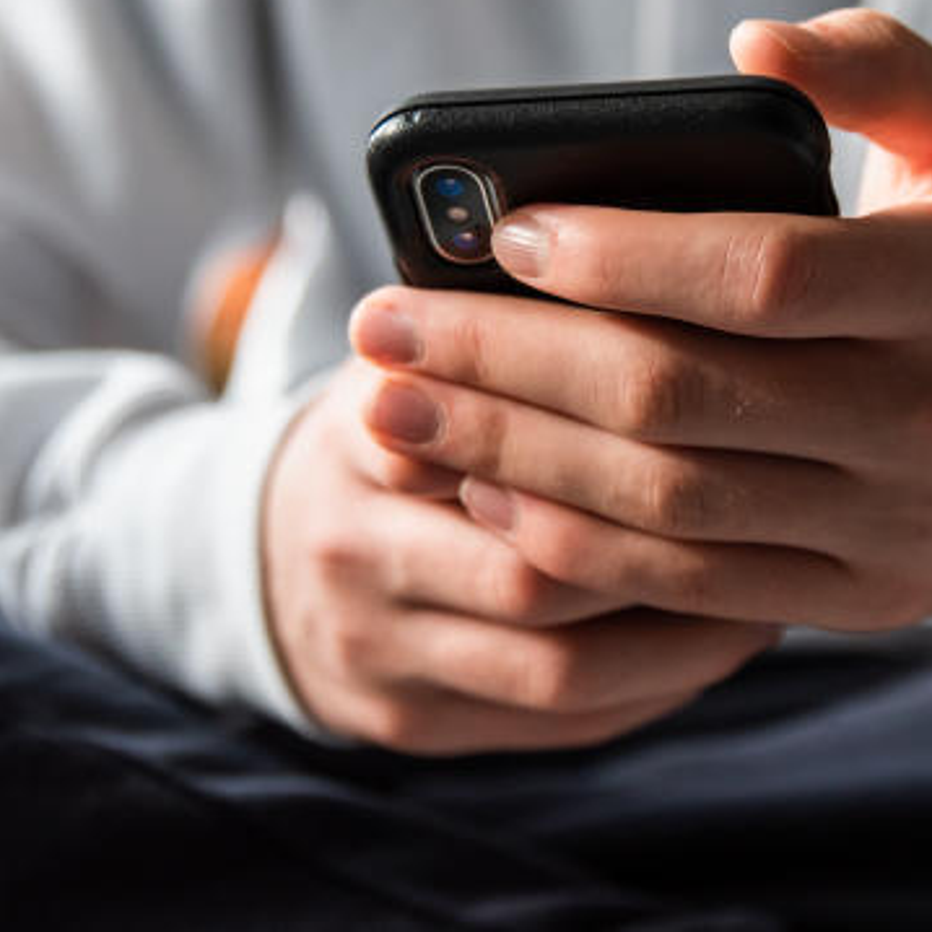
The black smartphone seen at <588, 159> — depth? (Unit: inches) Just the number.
15.0
